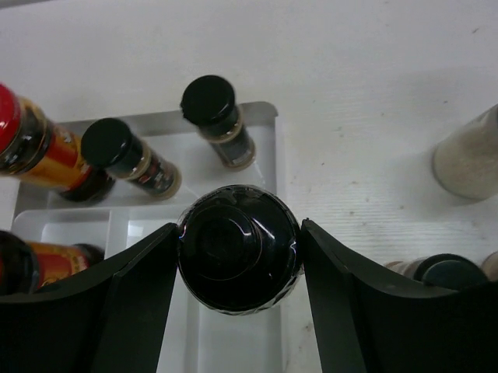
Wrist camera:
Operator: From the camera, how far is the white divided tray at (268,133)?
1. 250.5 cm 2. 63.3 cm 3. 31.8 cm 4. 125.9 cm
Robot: 3.
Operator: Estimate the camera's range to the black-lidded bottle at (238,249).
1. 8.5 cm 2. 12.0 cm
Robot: 2.
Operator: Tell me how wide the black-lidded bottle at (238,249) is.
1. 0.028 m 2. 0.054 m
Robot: 2.
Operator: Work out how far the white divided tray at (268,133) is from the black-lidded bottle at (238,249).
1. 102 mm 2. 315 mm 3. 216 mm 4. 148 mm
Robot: 3.
